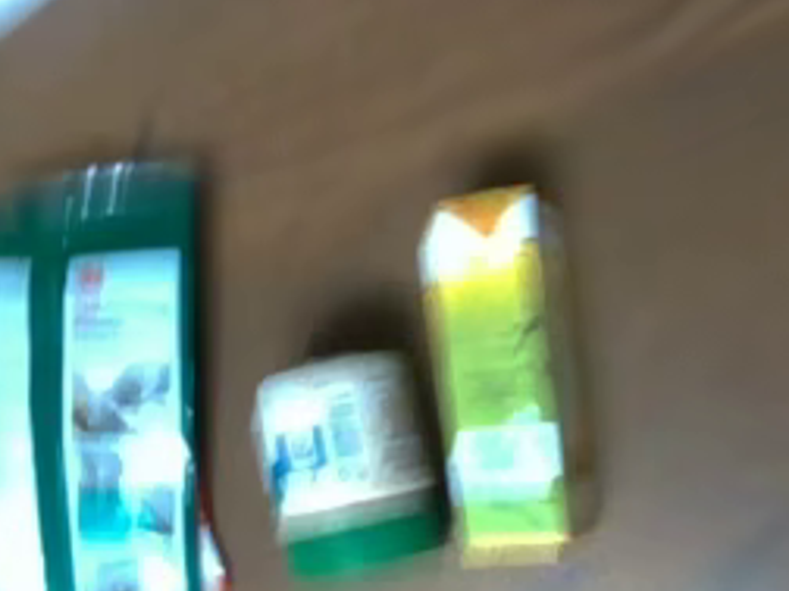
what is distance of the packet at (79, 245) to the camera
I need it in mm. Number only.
494
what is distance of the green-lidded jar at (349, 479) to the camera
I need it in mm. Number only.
393
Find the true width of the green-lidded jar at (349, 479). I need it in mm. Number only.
66
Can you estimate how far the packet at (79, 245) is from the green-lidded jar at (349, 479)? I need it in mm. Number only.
187
